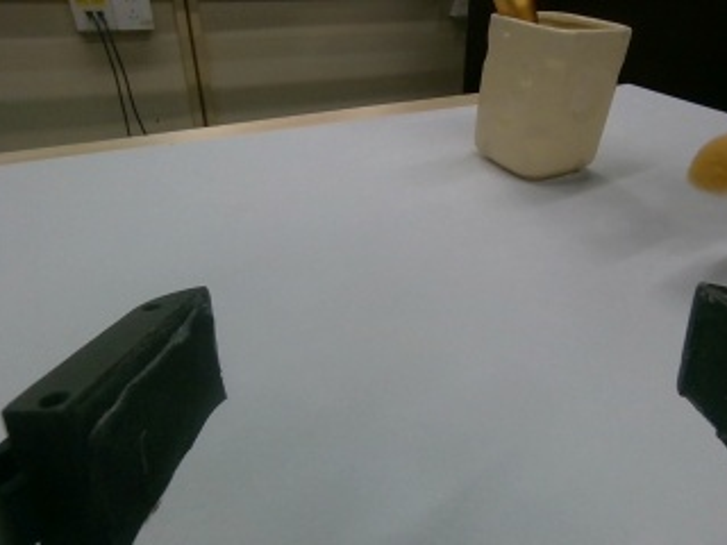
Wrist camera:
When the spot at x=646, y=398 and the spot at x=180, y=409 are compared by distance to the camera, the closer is the spot at x=180, y=409.
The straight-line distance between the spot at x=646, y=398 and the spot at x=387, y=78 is 163.3cm.
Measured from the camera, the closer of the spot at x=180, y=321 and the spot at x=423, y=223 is the spot at x=180, y=321.
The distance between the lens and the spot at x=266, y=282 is 26.3cm.
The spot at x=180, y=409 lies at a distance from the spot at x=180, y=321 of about 1.3cm.
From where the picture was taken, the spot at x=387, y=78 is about 166.8cm away.
